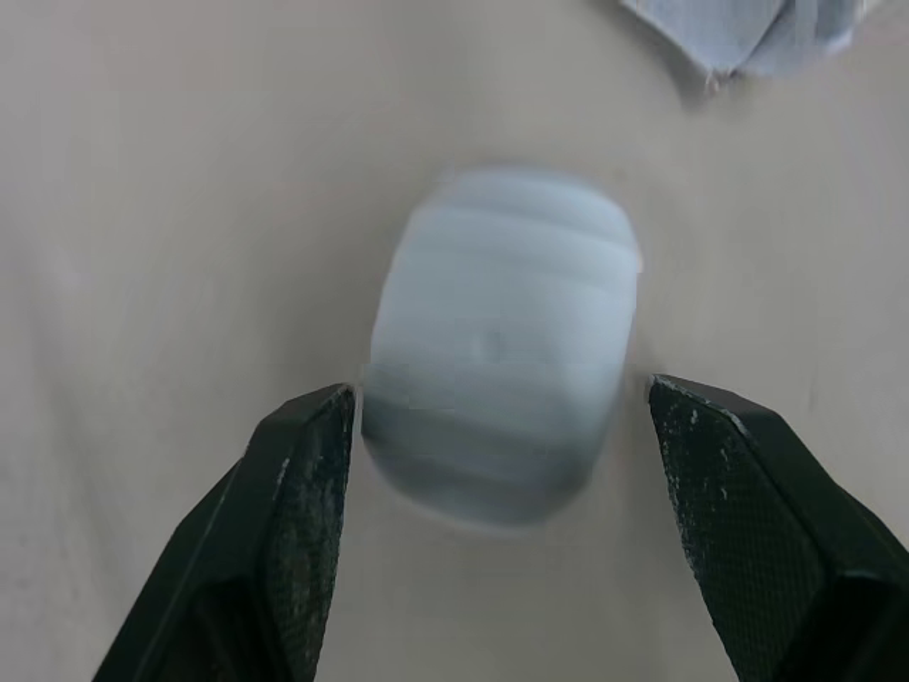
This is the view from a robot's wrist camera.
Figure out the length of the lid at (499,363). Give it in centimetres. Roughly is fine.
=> 6 cm
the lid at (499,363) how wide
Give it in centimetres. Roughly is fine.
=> 4 cm
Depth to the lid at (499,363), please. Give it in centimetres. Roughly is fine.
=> 9 cm
